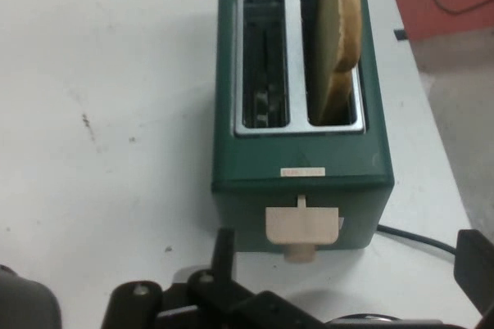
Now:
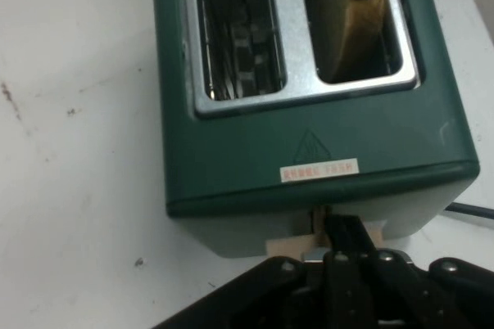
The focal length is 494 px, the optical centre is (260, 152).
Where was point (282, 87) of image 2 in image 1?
[286, 125]
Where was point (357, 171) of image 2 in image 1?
[324, 174]
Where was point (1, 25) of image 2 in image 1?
[87, 74]
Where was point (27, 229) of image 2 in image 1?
[90, 218]
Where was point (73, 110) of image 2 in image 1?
[133, 138]
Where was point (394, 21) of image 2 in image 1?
[354, 95]
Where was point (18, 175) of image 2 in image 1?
[87, 179]
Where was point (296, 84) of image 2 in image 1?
[295, 124]
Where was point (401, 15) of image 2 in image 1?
[358, 92]
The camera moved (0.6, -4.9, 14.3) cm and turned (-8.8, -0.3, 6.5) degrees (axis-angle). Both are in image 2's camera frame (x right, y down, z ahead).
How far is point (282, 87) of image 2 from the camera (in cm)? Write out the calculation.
In image 1: (286, 125)
Lens distortion: small
With the camera's turn undone = (286, 125) rotated by (8.8, 0.3, -6.5) degrees = (282, 45)
Shift in y = 45 - 87 = -42 px
Pixels from centre = 45 - 152 = -107 px
Depth = (focal length · move down - pixels from centre · move ahead) / shift = (494 · (-4.9) - (-107) · 14.3) / (-42) = (-2420.6 - (-1530.1)) / (-42) = -890.5 / (-42) = 21.2 cm
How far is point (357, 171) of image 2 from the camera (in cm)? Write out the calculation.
In image 1: (324, 174)
Lens distortion: small
With the camera's turn undone = (324, 174) rotated by (8.8, 0.3, -6.5) degrees = (325, 90)
Shift in y = 90 - 171 = -81 px
Pixels from centre = 90 - 152 = -62 px
Depth = (focal length · move down - pixels from centre · move ahead) / shift = (494 · (-4.9) - (-62) · 14.3) / (-81) = (-2420.6 - (-886.6)) / (-81) = -1534 / (-81) = 18.9 cm
